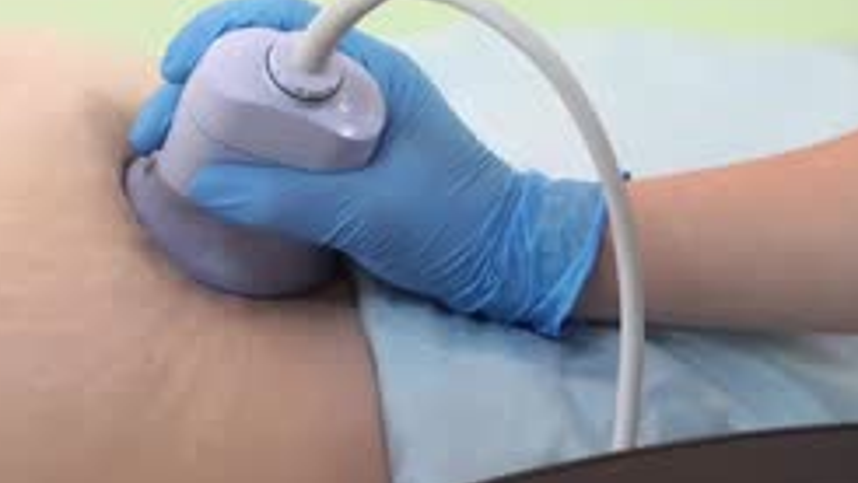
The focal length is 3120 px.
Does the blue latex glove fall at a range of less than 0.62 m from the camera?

No

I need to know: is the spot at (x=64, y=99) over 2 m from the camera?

No

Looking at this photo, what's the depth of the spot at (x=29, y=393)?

Around 1.15 m

